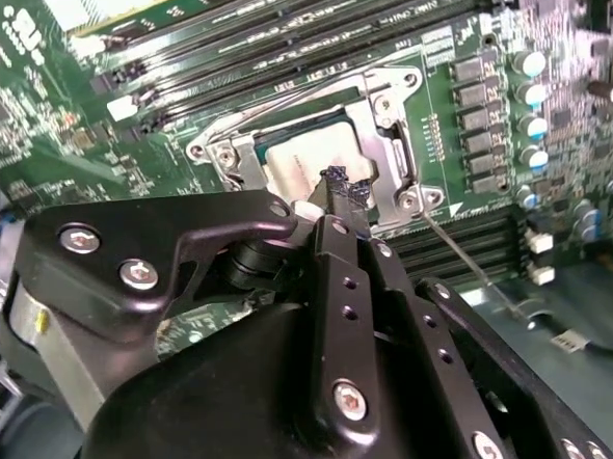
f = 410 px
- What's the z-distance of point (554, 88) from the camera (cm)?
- 16.6 centimetres.
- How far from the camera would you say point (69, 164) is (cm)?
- 18.3 centimetres.
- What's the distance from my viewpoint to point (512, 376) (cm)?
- 9.5 centimetres.
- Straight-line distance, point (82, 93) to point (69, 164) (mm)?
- 34 millimetres.
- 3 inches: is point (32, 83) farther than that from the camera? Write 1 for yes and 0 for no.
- 1
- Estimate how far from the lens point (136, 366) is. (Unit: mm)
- 68 millimetres.
